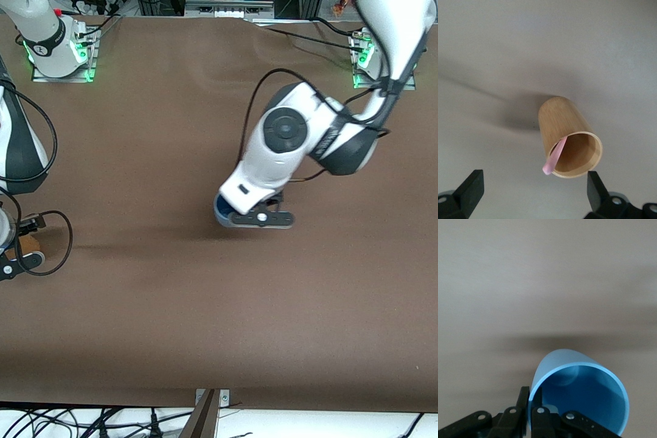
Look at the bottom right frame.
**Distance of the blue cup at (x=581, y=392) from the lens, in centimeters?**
22.3

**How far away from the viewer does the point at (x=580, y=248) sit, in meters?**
0.302

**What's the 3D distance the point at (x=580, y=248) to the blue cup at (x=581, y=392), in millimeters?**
232

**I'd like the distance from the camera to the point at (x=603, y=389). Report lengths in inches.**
7.3

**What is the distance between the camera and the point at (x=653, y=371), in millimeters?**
342

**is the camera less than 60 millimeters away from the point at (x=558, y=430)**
No

